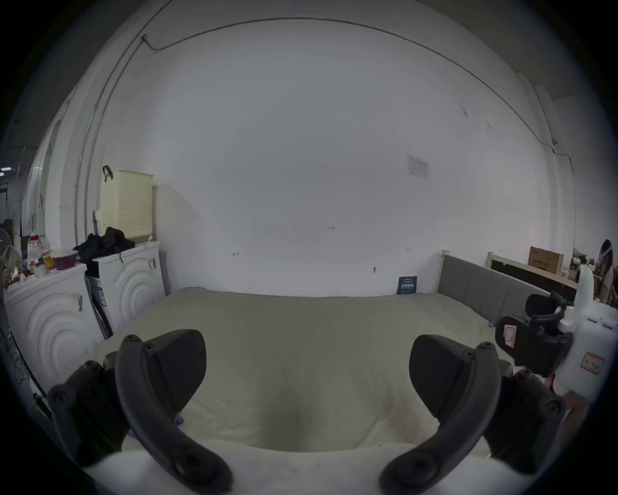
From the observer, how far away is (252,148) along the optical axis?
1086mm

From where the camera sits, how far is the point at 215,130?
1036 millimetres

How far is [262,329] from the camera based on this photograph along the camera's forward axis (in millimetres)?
802

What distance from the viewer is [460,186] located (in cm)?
121.2

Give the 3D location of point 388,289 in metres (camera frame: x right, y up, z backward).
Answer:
(0.617, -0.322, -1.320)

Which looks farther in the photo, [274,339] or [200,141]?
[200,141]

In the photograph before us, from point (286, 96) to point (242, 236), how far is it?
1.072 metres

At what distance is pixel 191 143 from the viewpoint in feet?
3.404

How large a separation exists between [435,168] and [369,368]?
4.919 ft

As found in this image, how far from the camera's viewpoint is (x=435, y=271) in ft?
4.346

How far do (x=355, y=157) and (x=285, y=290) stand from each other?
1.058 m

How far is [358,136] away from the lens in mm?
1109

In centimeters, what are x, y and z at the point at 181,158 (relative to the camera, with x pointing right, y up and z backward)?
(-97.0, 67.8, -105.3)

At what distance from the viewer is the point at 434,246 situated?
1.287m

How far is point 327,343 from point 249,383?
376mm

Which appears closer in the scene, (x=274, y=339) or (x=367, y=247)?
(x=274, y=339)

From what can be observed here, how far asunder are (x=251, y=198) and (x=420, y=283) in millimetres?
1469

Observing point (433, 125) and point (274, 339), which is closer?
point (274, 339)

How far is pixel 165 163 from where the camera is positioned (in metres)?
1.045

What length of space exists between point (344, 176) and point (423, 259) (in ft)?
2.982

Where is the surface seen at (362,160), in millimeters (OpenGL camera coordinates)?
(370, 606, -1144)
